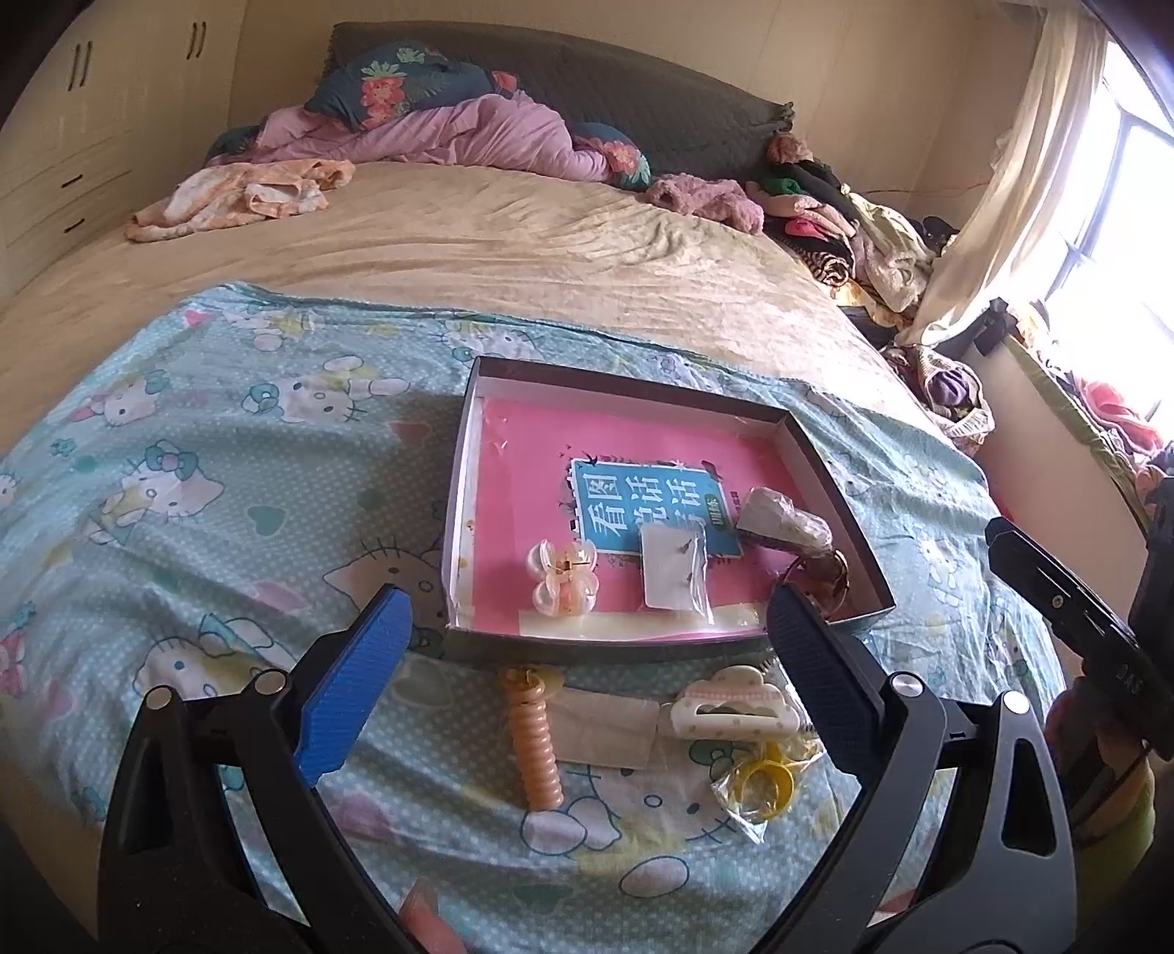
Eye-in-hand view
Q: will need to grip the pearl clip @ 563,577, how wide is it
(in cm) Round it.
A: It measures about 3 centimeters.
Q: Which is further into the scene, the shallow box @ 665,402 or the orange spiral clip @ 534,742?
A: The shallow box, by depth.
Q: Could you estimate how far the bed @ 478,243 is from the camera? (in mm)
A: Close to 629 millimeters.
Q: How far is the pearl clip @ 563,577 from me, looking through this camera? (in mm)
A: The camera is 231 millimeters from the pearl clip @ 563,577.
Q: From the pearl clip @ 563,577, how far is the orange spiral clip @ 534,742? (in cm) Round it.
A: About 9 centimeters, straight-line.
